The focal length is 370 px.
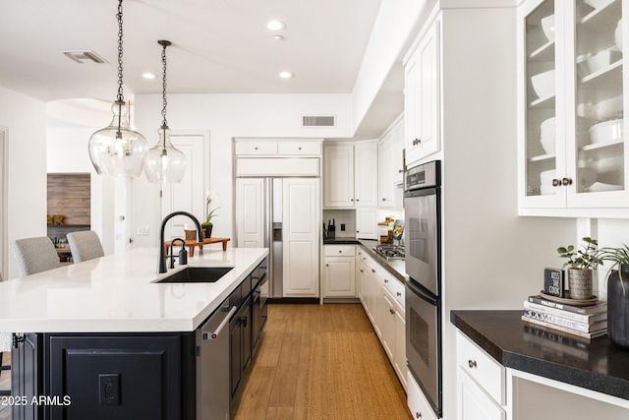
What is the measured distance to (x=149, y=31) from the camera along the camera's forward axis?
328 centimetres

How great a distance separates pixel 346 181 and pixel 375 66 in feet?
8.33

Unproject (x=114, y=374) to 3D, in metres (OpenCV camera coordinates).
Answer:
(-0.77, 0.63, 1.43)

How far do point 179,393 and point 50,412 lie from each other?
49cm

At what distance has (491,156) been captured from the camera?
172 cm

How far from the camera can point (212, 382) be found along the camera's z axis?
170 centimetres

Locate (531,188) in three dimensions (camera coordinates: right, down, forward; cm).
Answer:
(95, -10, 163)

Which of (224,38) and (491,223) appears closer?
(491,223)

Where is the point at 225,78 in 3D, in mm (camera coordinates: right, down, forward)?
(-1072, -1588, 4473)

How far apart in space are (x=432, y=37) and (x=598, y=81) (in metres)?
0.80

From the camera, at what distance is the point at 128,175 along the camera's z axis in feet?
8.86

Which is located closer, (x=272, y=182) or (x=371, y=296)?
(x=371, y=296)

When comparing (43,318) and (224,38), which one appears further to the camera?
(224,38)

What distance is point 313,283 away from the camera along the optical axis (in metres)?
5.22

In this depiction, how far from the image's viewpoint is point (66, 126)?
6.90 metres

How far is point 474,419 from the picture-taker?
151 centimetres

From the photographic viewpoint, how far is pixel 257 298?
331cm

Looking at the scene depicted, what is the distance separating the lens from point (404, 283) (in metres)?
2.34

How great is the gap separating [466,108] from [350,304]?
3.97m

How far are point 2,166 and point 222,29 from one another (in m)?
3.62

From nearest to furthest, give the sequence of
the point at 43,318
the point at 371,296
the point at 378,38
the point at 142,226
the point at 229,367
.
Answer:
the point at 43,318 < the point at 229,367 < the point at 378,38 < the point at 371,296 < the point at 142,226

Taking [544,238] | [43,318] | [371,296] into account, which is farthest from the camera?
[371,296]

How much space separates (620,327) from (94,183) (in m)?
7.91
